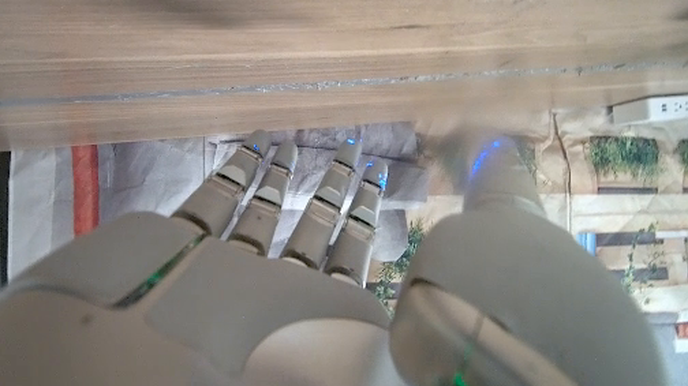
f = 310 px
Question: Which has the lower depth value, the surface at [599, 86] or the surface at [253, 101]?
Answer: The surface at [253, 101].

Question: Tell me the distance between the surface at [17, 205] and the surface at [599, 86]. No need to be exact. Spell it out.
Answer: Ninety-nine centimetres.

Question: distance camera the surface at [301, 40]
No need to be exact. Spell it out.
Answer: Twenty-three centimetres.

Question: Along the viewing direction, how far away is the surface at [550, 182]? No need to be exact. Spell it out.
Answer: Seventy-three centimetres.

